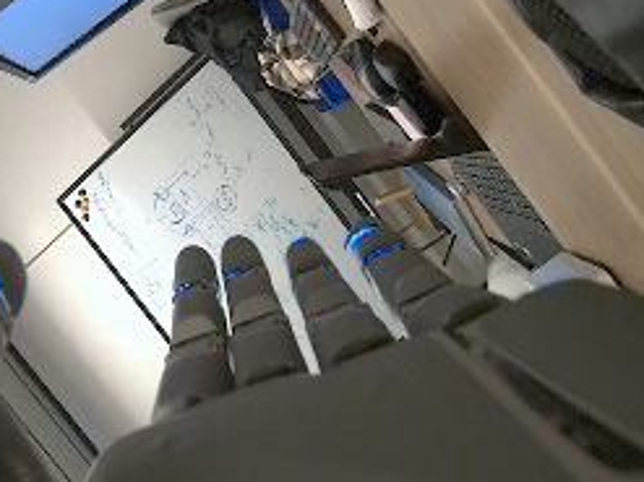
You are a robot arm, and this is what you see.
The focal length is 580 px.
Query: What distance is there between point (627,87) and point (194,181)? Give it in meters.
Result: Around 1.87 m
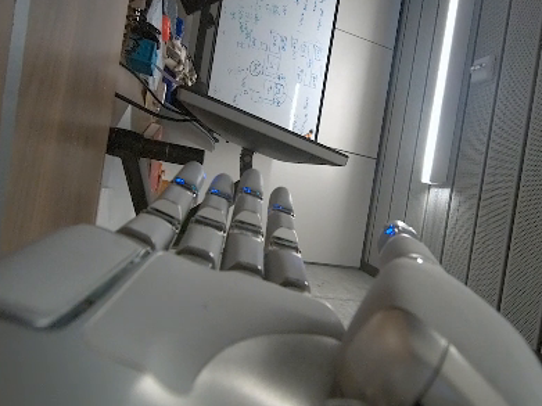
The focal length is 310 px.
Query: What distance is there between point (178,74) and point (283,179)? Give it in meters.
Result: Around 1.06 m
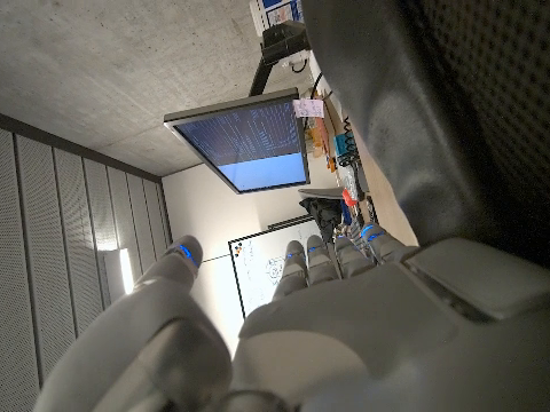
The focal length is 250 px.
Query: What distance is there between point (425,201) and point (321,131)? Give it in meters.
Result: Around 1.21 m
